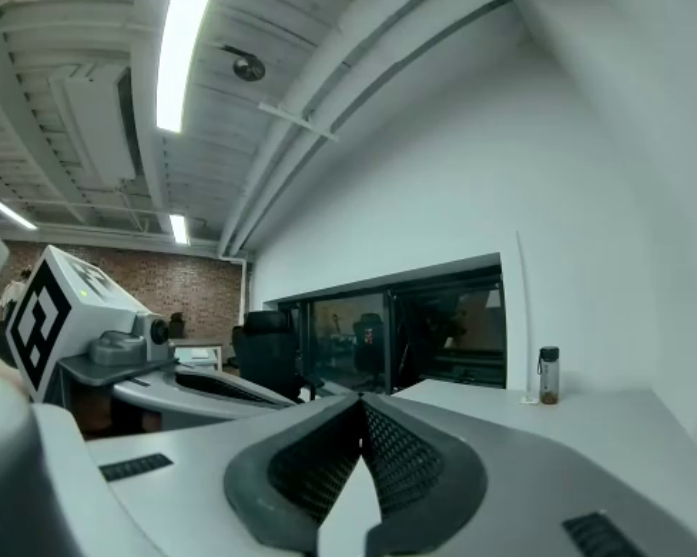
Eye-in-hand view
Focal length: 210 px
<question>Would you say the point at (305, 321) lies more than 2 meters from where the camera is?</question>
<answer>yep</answer>
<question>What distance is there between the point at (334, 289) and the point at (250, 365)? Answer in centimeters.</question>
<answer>98.2</answer>
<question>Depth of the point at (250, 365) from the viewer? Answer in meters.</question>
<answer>1.437</answer>
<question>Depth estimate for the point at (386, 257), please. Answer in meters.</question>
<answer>1.381</answer>
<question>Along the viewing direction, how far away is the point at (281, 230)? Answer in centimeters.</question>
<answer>310.0</answer>
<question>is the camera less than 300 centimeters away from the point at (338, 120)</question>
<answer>yep</answer>
